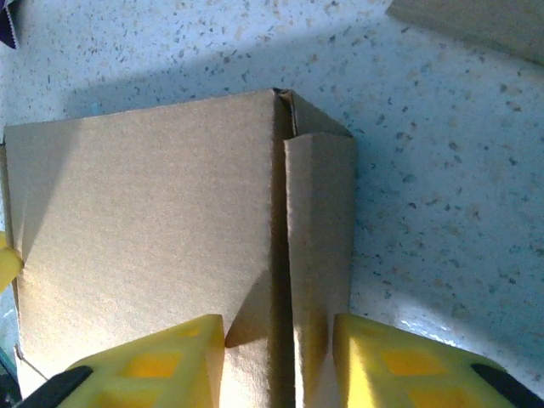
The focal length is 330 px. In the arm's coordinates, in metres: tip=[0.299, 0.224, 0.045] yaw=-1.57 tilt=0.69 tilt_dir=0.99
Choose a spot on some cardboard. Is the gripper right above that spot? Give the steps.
Cardboard: pixel (148, 212)
Where the gripper would land: (278, 331)
Gap right in the picture: about -0.056 m
Gap up in the picture: about 0.031 m
Picture right, in the arm's axes = (cos(yaw), sin(yaw)) = (cos(-1.57), sin(-1.57)) = (0.001, -1.000)
Picture up, in the arm's axes = (-sin(yaw), cos(yaw)) = (1.000, 0.001)
Move = gap right * picture right + gap up * picture up = -0.056 * (0.001, -1.000) + 0.031 * (1.000, 0.001) = (0.031, 0.056) m
Goal = tip + move = (0.299, 0.224) + (0.031, 0.056) = (0.330, 0.280) m
Length of the move = sqrt(0.031^2 + 0.056^2) = 0.064 m
Lined up (within 0.02 m)? 0.064 >= 0.02, so no
